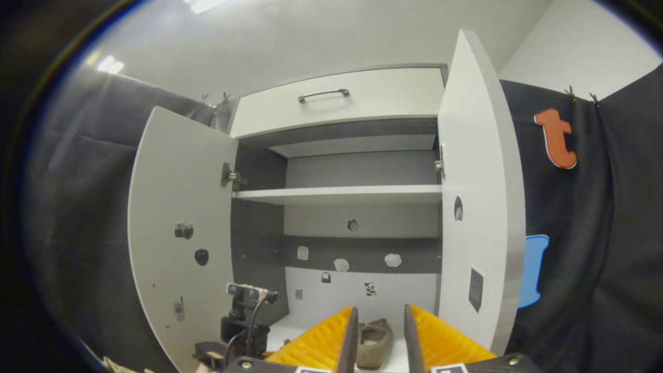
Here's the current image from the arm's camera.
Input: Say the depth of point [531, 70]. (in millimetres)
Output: Roughly 1049 mm.
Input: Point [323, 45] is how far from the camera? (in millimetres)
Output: Point [323, 45] sits about 1528 mm away.
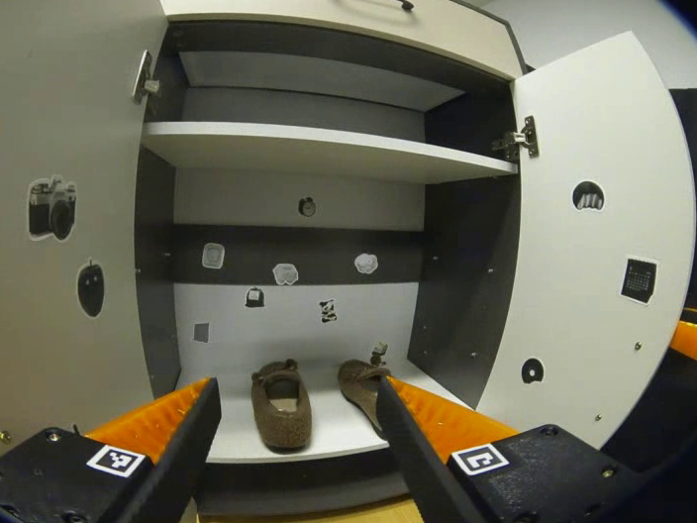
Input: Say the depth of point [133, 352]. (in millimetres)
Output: Roughly 252 mm.
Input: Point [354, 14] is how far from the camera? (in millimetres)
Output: Point [354, 14] sits about 272 mm away.
